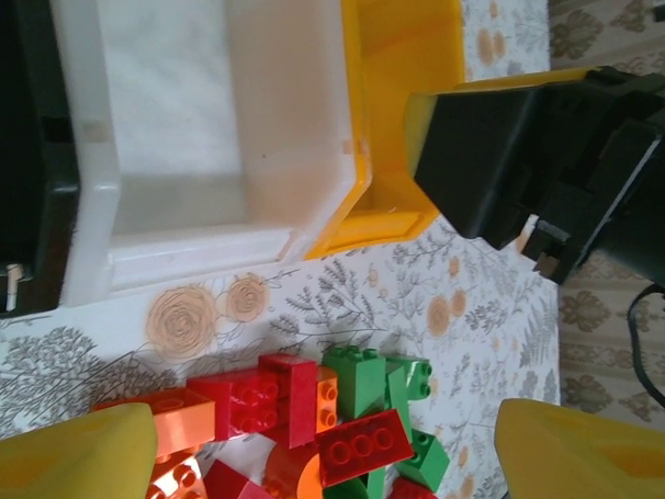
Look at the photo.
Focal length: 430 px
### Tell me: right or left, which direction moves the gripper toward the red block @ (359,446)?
right

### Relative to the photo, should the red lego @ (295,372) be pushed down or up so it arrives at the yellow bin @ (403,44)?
up

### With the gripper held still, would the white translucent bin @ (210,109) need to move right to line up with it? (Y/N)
Y.

